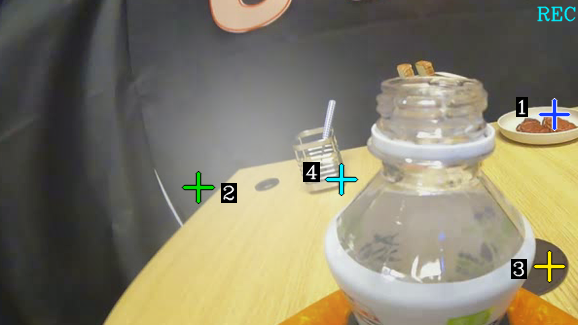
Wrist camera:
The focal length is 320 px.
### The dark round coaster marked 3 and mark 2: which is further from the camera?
I think mark 2.

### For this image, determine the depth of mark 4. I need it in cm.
Close to 52.2 cm.

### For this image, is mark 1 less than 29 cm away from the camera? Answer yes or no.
no

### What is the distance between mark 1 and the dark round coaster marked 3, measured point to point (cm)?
Roughly 47.2 cm.

